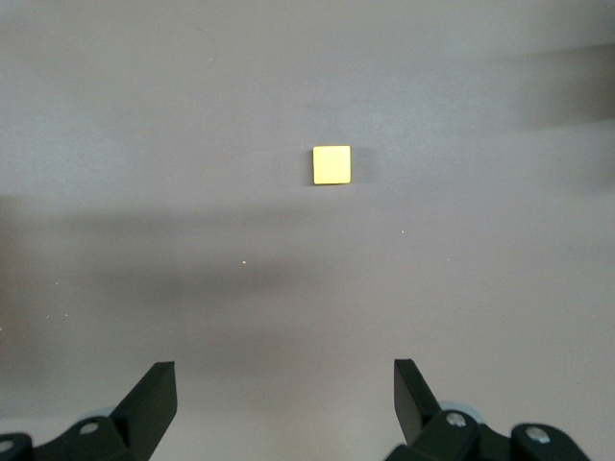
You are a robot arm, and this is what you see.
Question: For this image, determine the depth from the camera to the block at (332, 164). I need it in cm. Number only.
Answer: 49.8

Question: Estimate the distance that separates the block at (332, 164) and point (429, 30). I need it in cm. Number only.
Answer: 23.0

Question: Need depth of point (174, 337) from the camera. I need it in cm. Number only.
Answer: 60.7

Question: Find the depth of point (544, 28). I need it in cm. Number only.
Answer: 49.8

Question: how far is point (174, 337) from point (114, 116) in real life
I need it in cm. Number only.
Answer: 35.7

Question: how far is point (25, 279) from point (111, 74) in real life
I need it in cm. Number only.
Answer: 36.3

